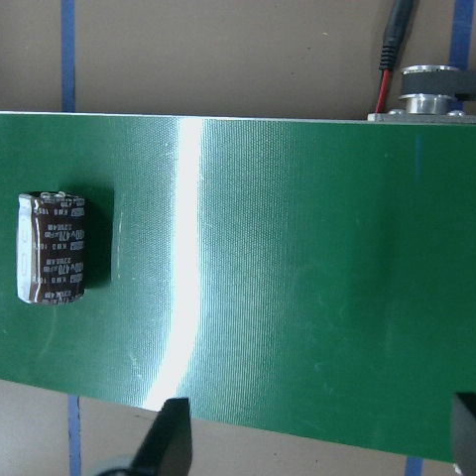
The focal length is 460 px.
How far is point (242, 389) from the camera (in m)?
0.227
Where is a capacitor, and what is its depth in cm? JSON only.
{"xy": [51, 217], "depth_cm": 21.9}
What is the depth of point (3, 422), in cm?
35.8
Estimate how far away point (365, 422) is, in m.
0.215
